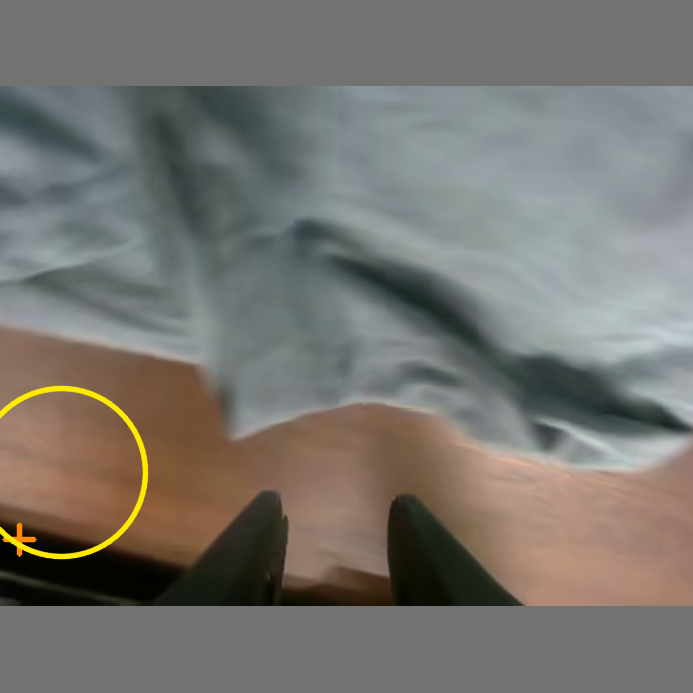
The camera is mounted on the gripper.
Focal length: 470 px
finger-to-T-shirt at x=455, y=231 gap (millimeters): 96
